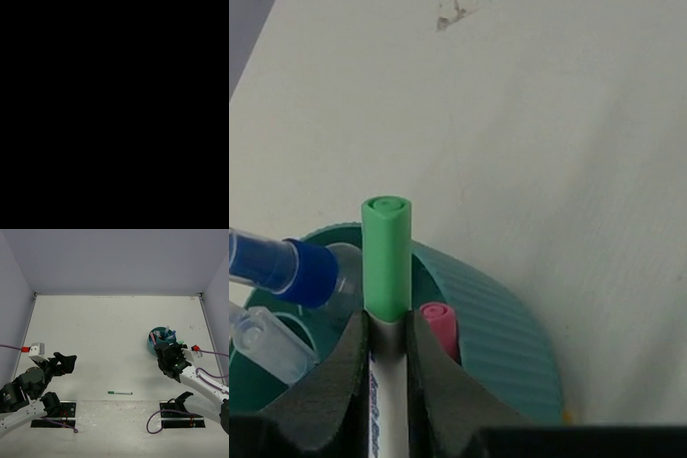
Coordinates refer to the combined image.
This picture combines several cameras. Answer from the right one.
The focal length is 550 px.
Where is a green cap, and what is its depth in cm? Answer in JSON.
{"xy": [386, 233], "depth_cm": 13.3}
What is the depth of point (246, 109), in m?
0.53
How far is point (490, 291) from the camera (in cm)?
21.7
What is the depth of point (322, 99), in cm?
44.4
